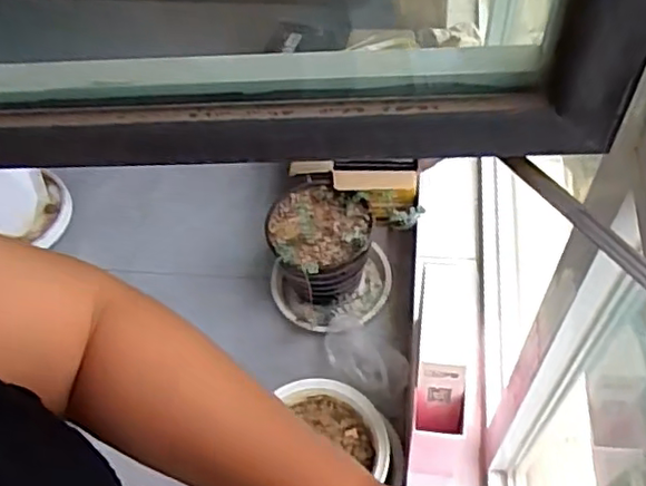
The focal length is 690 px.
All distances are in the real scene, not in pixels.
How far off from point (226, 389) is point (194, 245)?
1491mm

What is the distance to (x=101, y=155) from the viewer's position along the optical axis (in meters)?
0.462

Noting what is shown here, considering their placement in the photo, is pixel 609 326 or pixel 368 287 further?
pixel 368 287

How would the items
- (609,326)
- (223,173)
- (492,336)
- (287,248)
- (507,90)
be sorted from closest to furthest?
(507,90)
(609,326)
(287,248)
(492,336)
(223,173)

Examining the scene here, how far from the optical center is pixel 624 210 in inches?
21.40

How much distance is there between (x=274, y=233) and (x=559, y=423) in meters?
0.699

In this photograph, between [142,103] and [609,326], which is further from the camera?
[609,326]

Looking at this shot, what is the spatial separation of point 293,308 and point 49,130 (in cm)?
118.8

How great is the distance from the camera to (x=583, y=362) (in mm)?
805

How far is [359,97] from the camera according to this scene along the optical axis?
43.2cm

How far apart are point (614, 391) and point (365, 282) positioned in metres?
0.636

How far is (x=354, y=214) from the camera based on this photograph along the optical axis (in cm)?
148.4

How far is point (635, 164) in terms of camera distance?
1.712 feet

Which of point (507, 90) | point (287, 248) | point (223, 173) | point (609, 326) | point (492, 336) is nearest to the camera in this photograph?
point (507, 90)

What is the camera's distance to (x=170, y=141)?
44.1cm

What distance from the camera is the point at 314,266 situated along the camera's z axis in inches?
54.88

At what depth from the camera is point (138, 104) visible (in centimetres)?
44.6

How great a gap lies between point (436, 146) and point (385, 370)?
40.98 inches

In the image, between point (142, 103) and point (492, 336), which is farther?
point (492, 336)

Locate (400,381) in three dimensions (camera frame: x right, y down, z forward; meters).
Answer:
(0.161, 0.289, 1.435)

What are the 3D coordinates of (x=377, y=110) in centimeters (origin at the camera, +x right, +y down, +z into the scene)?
(3.3, -8.1, 42.4)

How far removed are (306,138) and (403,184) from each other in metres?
1.117

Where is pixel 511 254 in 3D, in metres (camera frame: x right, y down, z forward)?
(0.413, 0.026, 1.504)
